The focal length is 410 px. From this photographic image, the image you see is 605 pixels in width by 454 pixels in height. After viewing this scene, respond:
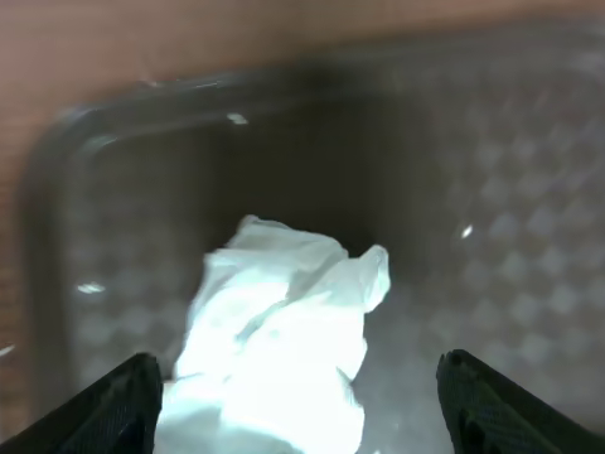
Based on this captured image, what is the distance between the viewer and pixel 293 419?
152 millimetres

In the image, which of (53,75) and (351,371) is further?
(53,75)

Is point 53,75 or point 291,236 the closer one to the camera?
point 291,236

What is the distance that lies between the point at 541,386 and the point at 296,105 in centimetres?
16.6

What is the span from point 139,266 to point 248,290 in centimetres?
5.7

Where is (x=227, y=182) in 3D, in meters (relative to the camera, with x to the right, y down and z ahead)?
(-0.035, -0.021, 0.189)

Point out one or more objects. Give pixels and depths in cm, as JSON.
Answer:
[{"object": "crumpled white tissue", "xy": [286, 314], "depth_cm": 15.6}]

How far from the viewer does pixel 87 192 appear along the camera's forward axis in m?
0.189

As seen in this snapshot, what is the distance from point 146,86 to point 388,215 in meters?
0.131

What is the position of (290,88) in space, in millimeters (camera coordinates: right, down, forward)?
(-6, -66, 195)

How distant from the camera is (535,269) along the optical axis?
182mm

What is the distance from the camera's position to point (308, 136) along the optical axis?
7.52 inches

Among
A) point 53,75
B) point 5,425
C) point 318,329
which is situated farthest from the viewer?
point 53,75

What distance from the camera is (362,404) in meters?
0.175

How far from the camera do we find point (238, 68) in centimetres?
19.7

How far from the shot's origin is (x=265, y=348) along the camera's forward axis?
155 mm

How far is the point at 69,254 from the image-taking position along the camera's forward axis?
18.6 centimetres
